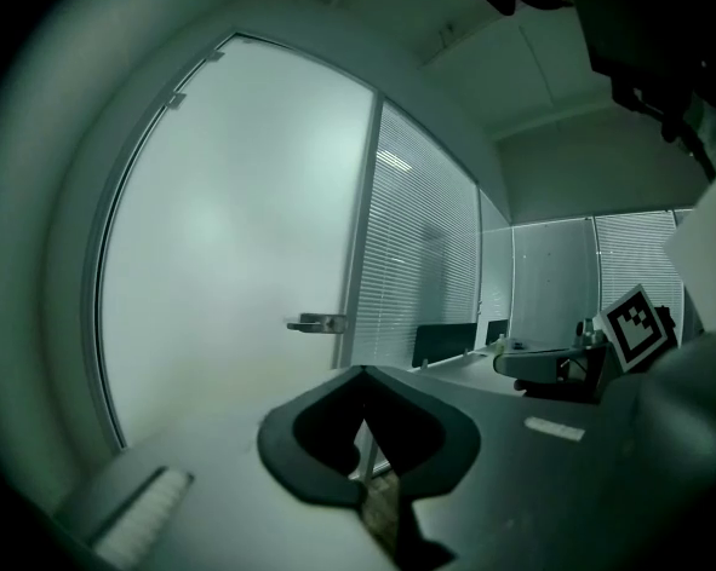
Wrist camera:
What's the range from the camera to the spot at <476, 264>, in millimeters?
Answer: Approx. 1330 millimeters.
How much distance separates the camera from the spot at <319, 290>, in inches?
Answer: Approx. 26.2 inches.
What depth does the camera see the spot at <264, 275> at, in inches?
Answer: Approx. 22.0 inches.
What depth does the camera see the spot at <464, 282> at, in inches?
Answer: Approx. 48.2 inches.
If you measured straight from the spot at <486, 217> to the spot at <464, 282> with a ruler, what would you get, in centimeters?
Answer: Approx. 80.3 centimeters.
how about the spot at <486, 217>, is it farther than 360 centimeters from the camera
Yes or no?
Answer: No.
